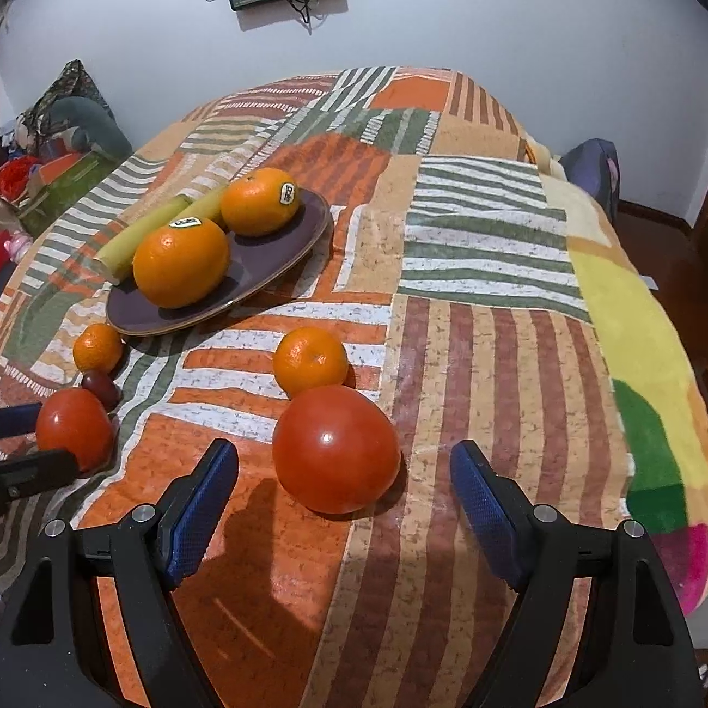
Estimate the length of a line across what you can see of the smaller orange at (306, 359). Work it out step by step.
Actual span ≈ 3.3 cm
Edges: (273, 369), (344, 348)
Apparent span = √((344 - 273)² + (369 - 348)²) = 74 px
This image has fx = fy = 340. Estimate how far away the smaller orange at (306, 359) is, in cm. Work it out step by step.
Distance = focal length × actual span / apparent span = 340 × 3.3 / 74 = 15.2 cm
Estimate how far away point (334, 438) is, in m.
0.109
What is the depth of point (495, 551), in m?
0.070
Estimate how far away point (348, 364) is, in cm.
16.8
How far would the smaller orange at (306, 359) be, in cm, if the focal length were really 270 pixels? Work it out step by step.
Distance = focal length × actual span / apparent span = 270 × 3.3 / 74 = 12.0 cm
